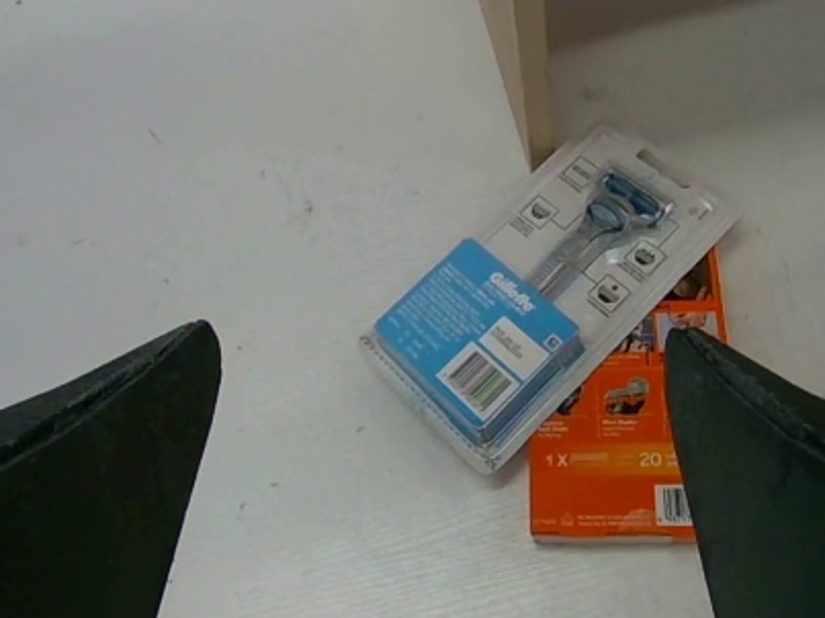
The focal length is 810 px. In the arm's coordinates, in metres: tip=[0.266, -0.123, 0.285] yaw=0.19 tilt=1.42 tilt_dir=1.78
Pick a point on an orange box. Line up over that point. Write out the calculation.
Orange box: at (604, 471)
Where the gripper would land: (530, 569)
Offset right in the picture ≈ 0.037 m
Offset up in the picture ≈ 0.039 m
Picture right, in the arm's axes = (cos(yaw), sin(yaw)) = (cos(0.19), sin(0.19)) = (0.982, 0.189)
Picture up, in the arm's axes = (-sin(yaw), cos(yaw)) = (-0.189, 0.982)
Move = offset right × picture right + offset up × picture up = 0.037 × (0.982, 0.189) + 0.039 × (-0.189, 0.982) = (0.029, 0.045) m
Goal = tip + move = (0.266, -0.123) + (0.029, 0.045) = (0.295, -0.078) m
Distance to move = √(0.029² + 0.045²) = 0.054 m
Lined up before moving (within 0.02 m)? 0.054 ≥ 0.02, so no
